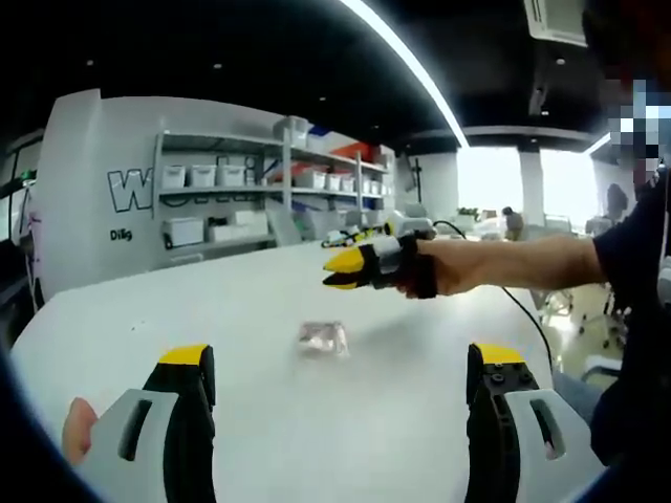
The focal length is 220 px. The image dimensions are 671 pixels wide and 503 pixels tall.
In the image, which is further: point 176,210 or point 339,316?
point 176,210

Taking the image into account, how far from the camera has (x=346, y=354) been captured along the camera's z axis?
0.28 m

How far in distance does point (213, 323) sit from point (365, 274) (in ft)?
0.97

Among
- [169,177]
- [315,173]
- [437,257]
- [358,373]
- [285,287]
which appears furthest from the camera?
[315,173]

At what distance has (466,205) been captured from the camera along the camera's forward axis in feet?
15.15

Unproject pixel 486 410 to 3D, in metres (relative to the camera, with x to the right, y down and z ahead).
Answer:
(0.053, 0.057, 0.050)

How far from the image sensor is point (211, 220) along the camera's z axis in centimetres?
239.7

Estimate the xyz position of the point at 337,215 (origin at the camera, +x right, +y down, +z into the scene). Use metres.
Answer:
(-0.044, -0.579, 3.558)

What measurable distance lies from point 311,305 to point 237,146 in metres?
2.55

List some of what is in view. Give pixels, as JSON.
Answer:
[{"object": "small clear resealable bag", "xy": [323, 337]}, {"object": "cable", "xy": [524, 309]}, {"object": "white table", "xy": [336, 451]}]

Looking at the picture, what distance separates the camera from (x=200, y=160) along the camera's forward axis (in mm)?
2150

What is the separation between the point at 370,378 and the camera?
8.93 inches

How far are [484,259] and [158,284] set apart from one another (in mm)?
882

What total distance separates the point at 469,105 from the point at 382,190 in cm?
266.9

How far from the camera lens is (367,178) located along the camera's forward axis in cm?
437.0

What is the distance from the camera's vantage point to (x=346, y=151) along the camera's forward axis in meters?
4.24

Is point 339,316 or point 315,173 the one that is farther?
point 315,173

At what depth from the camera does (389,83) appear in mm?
2525
